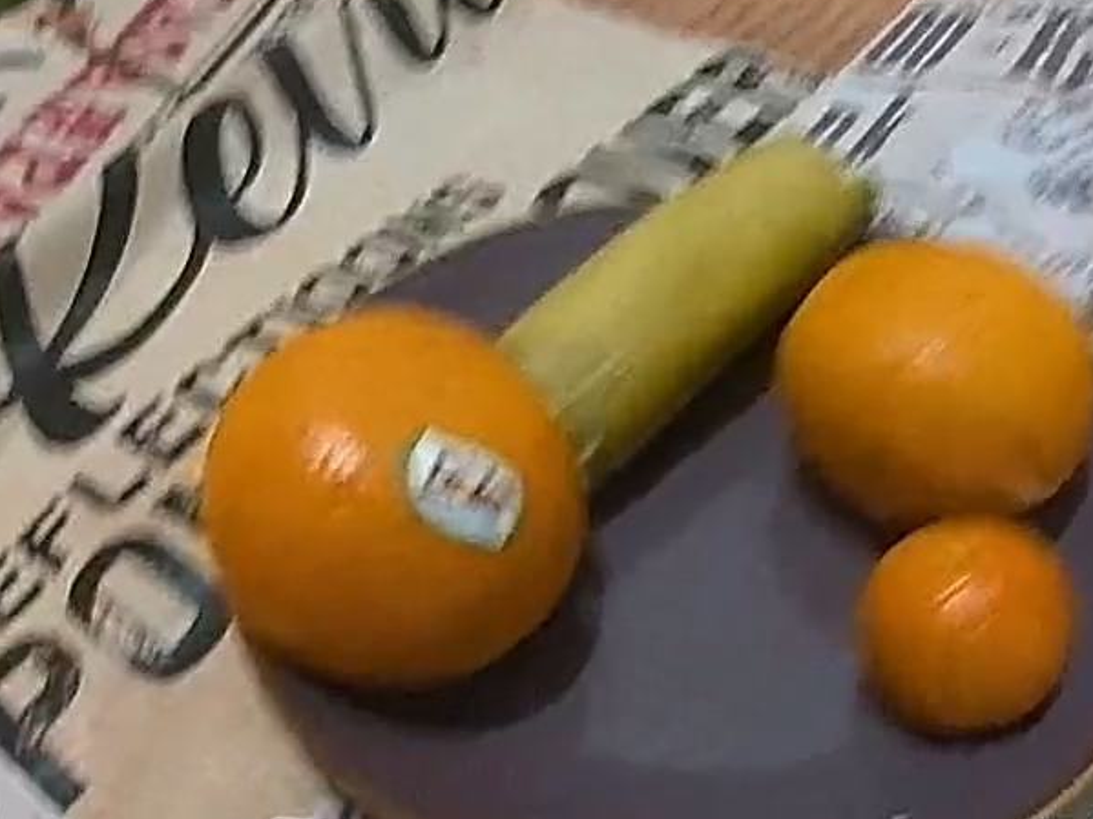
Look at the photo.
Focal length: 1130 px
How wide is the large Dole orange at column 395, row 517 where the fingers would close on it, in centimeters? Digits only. 6.3
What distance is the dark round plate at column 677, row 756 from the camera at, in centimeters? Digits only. 19.9
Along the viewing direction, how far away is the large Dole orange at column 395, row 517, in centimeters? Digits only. 17.0
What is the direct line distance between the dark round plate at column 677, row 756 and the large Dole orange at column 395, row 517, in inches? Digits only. 2.6
